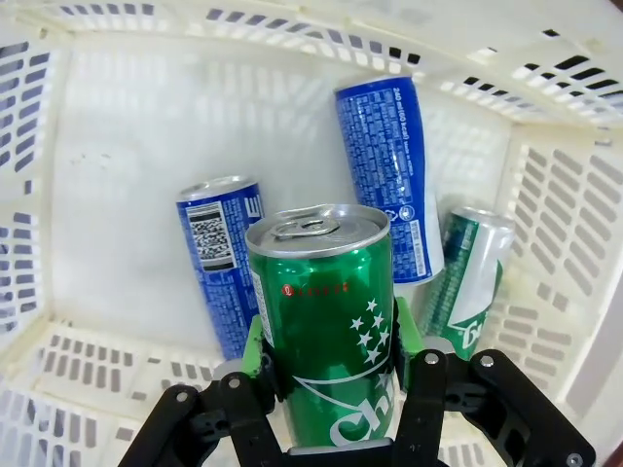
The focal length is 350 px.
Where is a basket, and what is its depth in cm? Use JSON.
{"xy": [132, 101], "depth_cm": 21.3}
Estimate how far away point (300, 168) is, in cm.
24.3
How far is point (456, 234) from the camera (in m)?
0.239
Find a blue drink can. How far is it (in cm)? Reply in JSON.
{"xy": [380, 109], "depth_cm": 19.0}
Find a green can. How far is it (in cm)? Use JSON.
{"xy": [321, 258], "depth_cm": 10.5}
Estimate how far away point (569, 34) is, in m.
0.080
